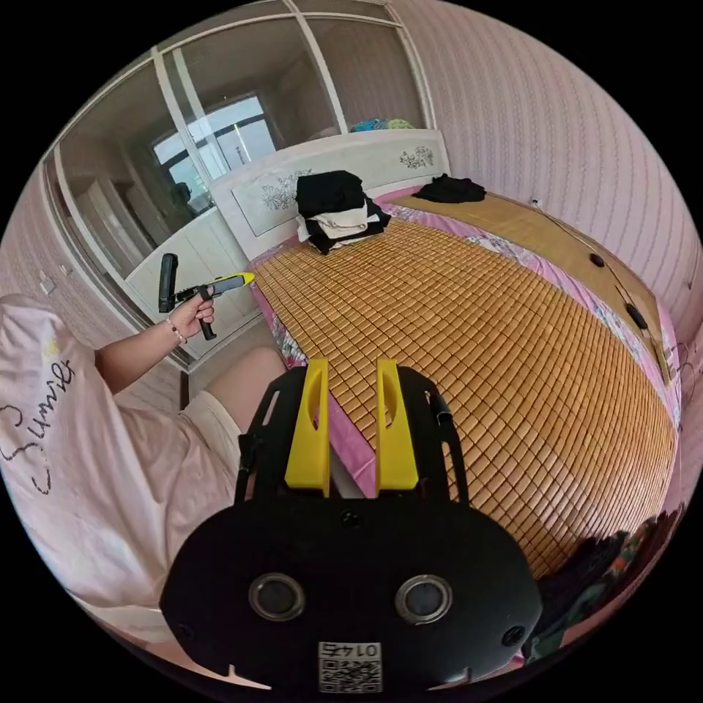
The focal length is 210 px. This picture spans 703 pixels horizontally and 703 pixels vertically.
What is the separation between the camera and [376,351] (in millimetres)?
470

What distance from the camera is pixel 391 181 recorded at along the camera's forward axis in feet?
3.450

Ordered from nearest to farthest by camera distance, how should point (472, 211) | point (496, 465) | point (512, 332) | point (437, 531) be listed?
point (437, 531) → point (496, 465) → point (512, 332) → point (472, 211)

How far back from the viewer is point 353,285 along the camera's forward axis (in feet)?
2.062

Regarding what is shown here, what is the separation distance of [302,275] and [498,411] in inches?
29.48

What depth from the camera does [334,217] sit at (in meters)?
0.638

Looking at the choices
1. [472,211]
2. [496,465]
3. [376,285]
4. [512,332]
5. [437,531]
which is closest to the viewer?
[437,531]

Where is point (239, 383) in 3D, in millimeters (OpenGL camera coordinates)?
(-264, -60, -431)

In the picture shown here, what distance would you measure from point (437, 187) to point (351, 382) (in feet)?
4.678

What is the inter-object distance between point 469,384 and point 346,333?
317 mm

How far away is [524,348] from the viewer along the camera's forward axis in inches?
15.26

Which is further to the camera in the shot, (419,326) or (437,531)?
(419,326)

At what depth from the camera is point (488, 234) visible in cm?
69.1

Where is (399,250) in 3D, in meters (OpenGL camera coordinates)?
(0.174, 0.400, -0.698)

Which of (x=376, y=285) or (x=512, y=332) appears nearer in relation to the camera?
(x=512, y=332)

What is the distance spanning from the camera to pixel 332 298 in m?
0.614

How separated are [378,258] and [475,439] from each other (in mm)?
642

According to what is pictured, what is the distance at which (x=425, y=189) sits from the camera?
3.414 ft

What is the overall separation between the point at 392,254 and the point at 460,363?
0.492 m

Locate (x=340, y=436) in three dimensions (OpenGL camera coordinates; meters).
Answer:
(-0.026, -0.158, -0.390)

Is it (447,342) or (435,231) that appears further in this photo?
(435,231)

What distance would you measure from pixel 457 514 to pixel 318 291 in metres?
0.676

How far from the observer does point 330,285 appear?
25.83 inches
